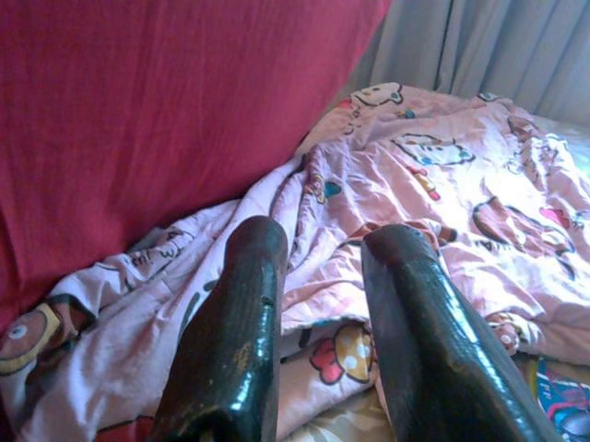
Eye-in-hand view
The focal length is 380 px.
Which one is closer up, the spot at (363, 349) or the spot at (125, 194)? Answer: The spot at (125, 194) is the nearer one.
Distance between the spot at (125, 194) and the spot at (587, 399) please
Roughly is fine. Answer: They're about 23 in apart.
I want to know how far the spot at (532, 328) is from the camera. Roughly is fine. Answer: It's 17 in away.
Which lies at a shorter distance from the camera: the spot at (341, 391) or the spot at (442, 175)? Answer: The spot at (341, 391), by the look of it.
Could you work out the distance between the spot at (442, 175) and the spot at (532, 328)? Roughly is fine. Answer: About 18 in apart.
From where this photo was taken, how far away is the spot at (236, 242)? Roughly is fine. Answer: The spot at (236, 242) sits about 4 in away.
